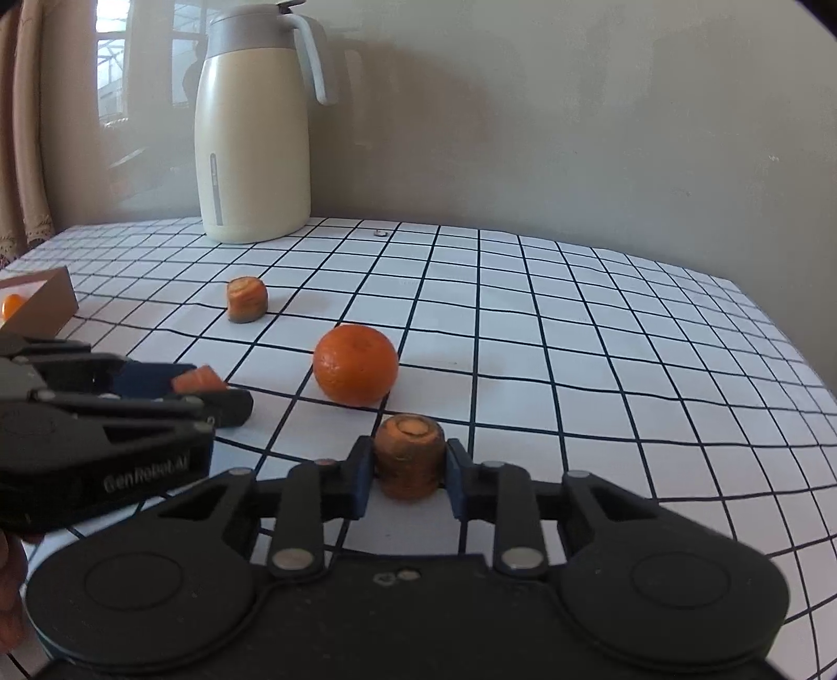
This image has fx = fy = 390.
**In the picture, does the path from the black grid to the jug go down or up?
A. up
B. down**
A

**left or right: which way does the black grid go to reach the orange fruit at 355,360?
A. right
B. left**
B

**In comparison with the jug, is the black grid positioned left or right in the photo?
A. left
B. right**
B

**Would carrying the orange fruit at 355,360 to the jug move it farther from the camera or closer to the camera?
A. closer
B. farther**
B

